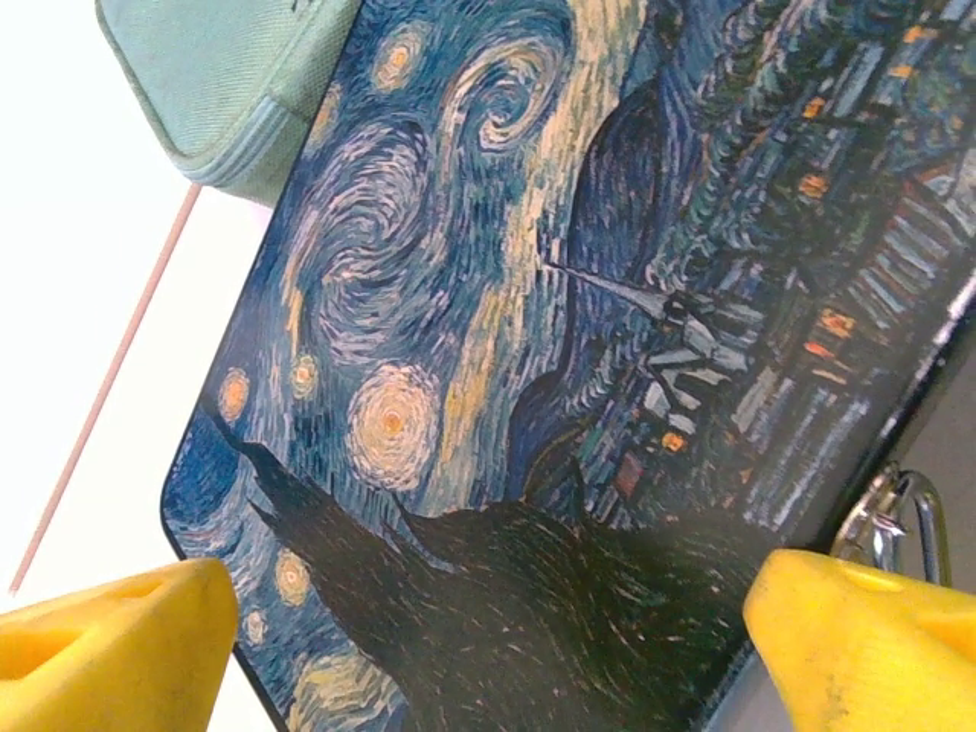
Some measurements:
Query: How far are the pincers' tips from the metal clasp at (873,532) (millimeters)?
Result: 59
